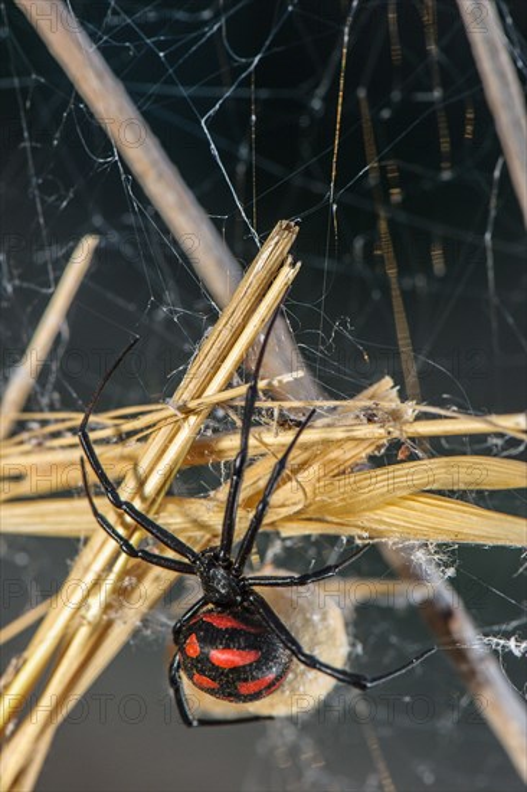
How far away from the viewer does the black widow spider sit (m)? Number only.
0.111
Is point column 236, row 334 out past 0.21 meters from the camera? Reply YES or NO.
NO.
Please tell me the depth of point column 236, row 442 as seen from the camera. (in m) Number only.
0.098
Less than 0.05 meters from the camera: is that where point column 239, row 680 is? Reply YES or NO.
NO.
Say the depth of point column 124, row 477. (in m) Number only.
0.100
